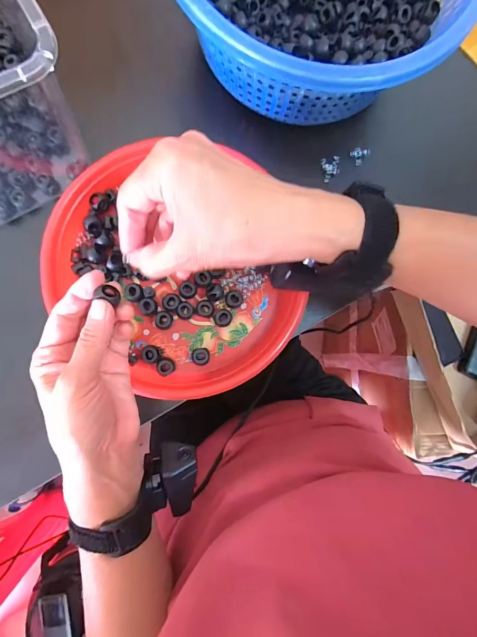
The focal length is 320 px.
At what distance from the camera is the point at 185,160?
0.562 ft

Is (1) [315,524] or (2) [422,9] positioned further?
(2) [422,9]

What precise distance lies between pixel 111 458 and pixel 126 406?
3.7 centimetres

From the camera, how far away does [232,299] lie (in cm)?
30.7

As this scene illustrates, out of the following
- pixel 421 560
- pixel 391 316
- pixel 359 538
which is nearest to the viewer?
pixel 421 560

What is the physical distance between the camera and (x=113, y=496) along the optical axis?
23.2 cm

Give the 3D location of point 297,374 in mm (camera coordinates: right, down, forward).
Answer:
(85, 81, 461)

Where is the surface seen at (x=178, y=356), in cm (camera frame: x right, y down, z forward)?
(-5.9, 3.7, 31.2)

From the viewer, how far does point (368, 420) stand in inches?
15.40

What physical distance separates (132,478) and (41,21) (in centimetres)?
30.0

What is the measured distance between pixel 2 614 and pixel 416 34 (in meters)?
1.58

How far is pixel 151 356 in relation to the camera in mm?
299

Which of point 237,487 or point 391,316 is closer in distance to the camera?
point 237,487

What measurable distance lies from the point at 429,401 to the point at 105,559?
59.0cm

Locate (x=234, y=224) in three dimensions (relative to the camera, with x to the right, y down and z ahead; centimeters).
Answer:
(-0.2, -5.1, 17.4)

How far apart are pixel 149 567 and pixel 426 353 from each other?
1.724ft

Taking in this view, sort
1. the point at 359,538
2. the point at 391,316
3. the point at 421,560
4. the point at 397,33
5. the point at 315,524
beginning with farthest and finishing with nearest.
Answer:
the point at 391,316 → the point at 397,33 → the point at 315,524 → the point at 359,538 → the point at 421,560

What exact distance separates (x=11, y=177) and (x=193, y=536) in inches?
15.31

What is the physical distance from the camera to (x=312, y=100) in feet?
0.94

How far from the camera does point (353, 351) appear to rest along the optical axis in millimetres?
866

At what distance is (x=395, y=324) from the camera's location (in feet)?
2.17

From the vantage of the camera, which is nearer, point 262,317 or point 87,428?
point 87,428

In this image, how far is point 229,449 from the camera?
369mm
